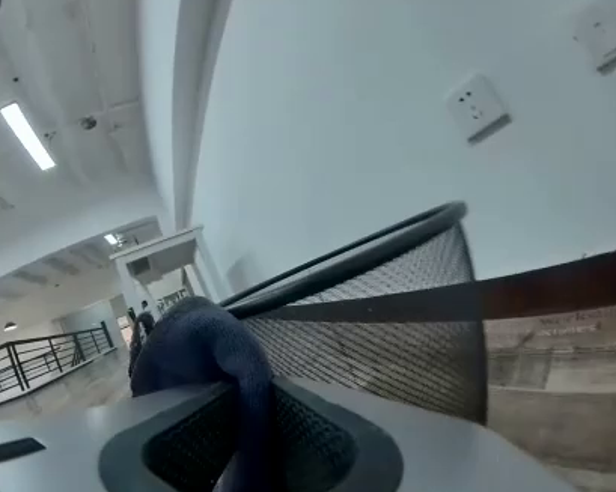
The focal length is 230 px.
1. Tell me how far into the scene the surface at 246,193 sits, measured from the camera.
1153 millimetres
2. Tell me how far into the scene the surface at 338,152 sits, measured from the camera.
626 millimetres
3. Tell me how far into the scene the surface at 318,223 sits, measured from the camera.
798 millimetres
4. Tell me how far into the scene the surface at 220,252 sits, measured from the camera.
1992 millimetres
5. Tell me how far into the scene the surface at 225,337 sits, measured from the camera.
90 millimetres
